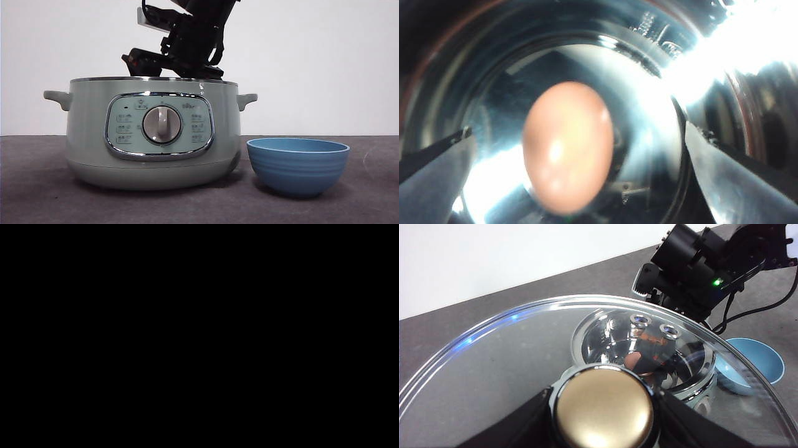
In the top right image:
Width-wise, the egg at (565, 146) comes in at 3.9 centimeters.
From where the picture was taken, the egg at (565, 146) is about 12.5 centimeters away.
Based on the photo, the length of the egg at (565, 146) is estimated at 5.7 centimeters.
